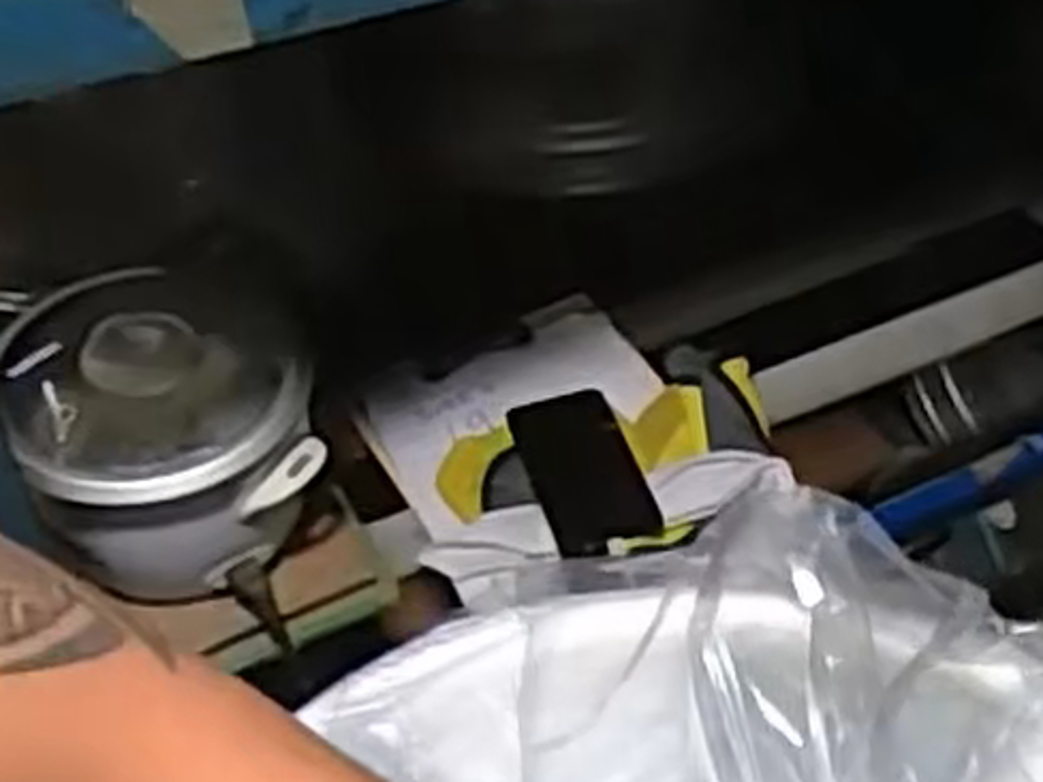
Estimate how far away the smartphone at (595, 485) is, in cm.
117.1
